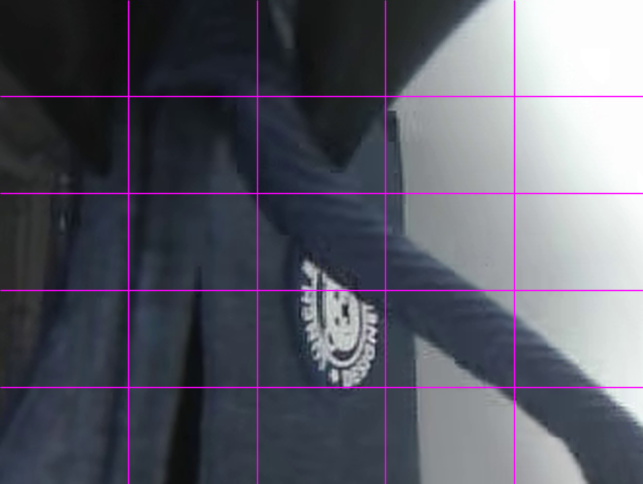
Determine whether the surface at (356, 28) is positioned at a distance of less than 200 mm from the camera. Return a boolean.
True
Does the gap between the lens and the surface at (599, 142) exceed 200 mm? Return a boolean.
True
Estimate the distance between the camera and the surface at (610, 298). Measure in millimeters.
267 mm
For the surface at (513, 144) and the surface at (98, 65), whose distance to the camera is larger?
The surface at (513, 144)
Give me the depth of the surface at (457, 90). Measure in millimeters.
288 mm
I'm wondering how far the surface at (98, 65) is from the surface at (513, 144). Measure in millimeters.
202 mm
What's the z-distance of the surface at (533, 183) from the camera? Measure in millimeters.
278 mm
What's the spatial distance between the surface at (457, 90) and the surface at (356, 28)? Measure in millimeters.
205 mm
